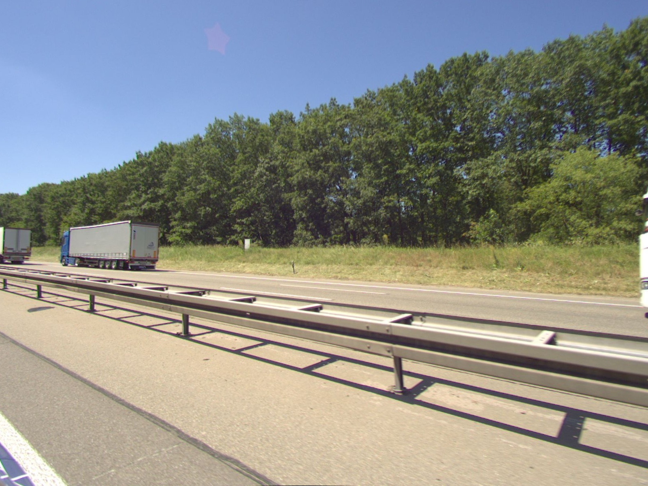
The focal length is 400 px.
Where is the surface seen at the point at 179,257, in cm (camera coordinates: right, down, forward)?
(-1627, 161, 4465)

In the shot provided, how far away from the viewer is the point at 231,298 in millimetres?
13247

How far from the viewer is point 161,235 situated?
3258cm

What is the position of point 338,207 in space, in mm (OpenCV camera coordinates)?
(1631, -4001, 46454)

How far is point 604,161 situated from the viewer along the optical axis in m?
27.1

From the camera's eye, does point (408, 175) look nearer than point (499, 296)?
No

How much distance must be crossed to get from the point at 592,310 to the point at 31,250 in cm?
4943

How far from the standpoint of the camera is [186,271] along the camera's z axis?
38787 millimetres

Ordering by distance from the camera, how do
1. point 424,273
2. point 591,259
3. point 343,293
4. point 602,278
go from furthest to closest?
1. point 424,273
2. point 591,259
3. point 602,278
4. point 343,293

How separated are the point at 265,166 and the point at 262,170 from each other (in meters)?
1.08

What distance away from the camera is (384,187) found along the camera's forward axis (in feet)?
144

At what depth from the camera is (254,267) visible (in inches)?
1391

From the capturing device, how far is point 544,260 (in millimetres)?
22561

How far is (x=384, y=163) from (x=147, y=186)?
159 feet

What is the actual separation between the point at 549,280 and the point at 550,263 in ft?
5.08

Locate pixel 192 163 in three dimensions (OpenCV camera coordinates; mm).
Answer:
(-20725, -12159, 62628)

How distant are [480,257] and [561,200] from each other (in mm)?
9116

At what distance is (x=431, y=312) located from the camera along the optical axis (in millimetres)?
10950

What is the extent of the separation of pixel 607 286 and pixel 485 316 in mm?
12690

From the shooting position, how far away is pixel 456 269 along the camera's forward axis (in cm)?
2467

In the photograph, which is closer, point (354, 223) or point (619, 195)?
point (619, 195)

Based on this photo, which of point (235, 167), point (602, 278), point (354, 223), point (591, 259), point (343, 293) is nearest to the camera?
point (343, 293)

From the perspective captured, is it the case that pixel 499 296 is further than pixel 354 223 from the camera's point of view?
No
